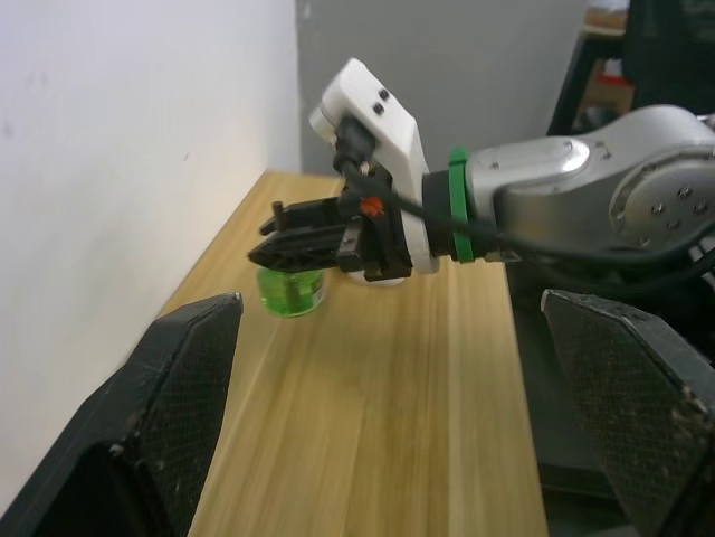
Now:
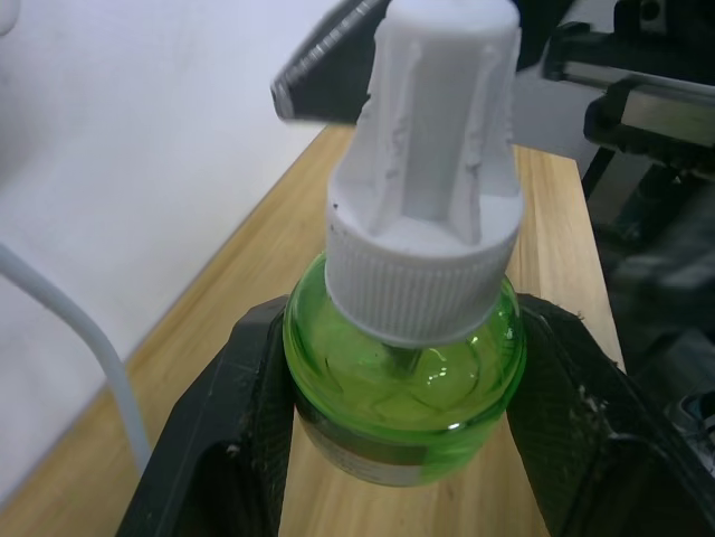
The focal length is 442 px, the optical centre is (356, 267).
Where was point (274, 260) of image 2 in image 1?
hidden
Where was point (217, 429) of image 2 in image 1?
on the gripper
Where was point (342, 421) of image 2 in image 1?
moved
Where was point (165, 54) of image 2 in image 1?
[32, 185]
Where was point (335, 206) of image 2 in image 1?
moved
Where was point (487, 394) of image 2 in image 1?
moved
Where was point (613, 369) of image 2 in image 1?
on the gripper
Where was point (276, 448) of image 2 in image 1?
on the gripper
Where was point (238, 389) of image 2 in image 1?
on the gripper
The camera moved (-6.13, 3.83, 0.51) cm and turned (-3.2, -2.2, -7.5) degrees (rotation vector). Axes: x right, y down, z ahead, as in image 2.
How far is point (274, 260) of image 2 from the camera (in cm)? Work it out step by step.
Match in image 1: hidden, so can't triangulate
Estimated depth ≈ 32.9 cm
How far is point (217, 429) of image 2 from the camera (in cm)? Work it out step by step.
Match in image 1: it moves with the camera, so can't triangulate
Estimated depth ≈ 5.8 cm
